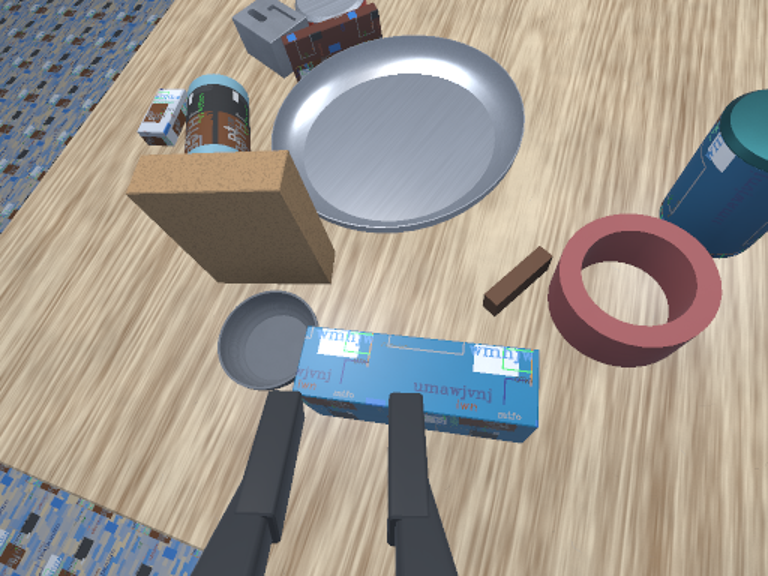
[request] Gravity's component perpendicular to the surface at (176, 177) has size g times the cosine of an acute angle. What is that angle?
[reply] 0 degrees
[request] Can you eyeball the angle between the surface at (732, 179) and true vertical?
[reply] 0 degrees
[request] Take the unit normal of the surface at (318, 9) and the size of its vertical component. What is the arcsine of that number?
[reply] 89 degrees
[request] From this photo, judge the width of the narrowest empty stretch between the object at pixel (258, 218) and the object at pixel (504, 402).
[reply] 6.7 cm
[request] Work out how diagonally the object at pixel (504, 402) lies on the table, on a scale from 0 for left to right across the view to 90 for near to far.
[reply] 9 degrees
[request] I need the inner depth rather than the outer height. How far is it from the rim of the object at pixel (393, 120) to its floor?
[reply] 2.8 cm
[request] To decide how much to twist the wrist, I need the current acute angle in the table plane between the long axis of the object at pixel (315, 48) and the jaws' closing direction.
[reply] 21 degrees
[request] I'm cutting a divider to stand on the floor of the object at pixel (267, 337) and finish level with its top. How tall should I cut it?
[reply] 2.4 cm
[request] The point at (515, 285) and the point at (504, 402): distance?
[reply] 11.5 cm
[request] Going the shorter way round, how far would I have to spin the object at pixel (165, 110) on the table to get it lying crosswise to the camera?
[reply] 80 degrees
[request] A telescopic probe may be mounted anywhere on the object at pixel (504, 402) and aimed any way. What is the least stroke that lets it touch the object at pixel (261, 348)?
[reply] 0.6 cm
